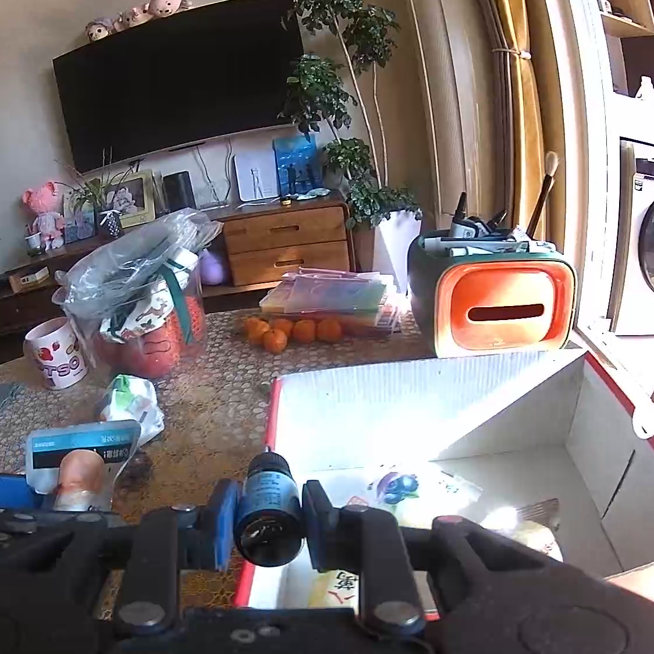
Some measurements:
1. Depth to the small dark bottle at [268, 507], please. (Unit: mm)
That's 120 mm.
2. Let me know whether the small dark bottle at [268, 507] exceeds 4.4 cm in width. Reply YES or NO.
NO
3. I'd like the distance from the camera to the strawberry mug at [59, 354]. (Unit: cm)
Its depth is about 62.0 cm.
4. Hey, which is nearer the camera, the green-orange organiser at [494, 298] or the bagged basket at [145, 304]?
The green-orange organiser, I think.
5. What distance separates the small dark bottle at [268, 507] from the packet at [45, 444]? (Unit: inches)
It comes to 5.3 in.
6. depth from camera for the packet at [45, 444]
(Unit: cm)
Around 19.6 cm.
